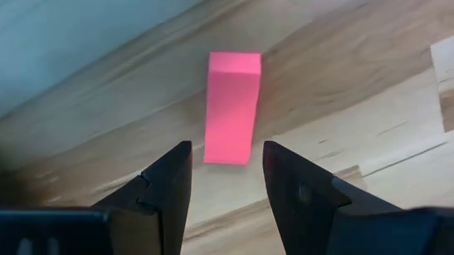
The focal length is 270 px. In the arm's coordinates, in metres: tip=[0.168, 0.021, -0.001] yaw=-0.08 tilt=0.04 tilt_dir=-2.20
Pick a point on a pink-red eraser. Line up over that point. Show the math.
Pink-red eraser: pixel (232, 107)
Spot straight below the gripper: (230, 139)
Error right in the image: about 0.001 m
Error up in the image: about 0.016 m
Image right, in the arm's axes = (cos(yaw), sin(yaw)) = (cos(-0.08), sin(-0.08)) = (0.997, -0.080)
Image up, in the arm's axes = (-sin(yaw), cos(yaw)) = (0.080, 0.997)
Move = error right * image right + error up * image up = 0.001 * (0.997, -0.080) + 0.016 * (0.080, 0.997) = (0.002, 0.016) m
Target = tip + move = (0.168, 0.021) + (0.002, 0.016) = (0.170, 0.037) m
Length of the move = sqrt(0.002^2 + 0.016^2) = 0.016 m
Lined up already (within 0.02 m)? 0.016 < 0.02, so yes
